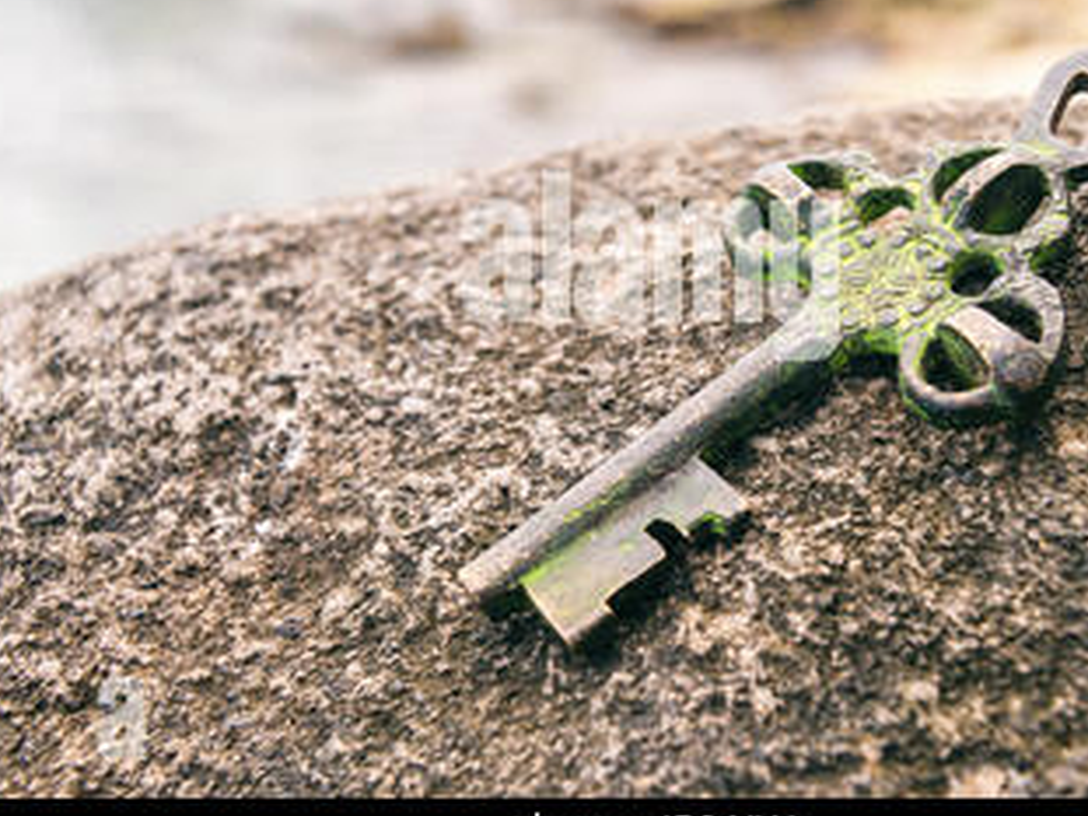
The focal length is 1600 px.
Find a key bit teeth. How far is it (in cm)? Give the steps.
Position in the image: (624, 551)
Edges: (540, 611), (722, 481)
Apparent span = √((722 - 540)² + (611 - 481)²) = 224 px
True span ≈ 2.4 cm
Distance from the camera = focal length · true span / apparent span = 1600 · 2.4 / 224 = 17.1 cm
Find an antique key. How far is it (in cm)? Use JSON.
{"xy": [855, 302], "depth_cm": 18.5}
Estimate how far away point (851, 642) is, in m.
0.165
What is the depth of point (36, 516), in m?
0.188
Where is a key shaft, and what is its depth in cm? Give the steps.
Position in the image: (659, 453)
Edges: (470, 590), (827, 334)
Apparent span = √((827 - 470)² + (590 - 334)²) = 439 px
True span ≈ 4.8 cm
Distance from the camera = focal length · true span / apparent span = 1600 · 4.8 / 439 = 17.5 cm
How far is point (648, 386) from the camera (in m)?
0.193
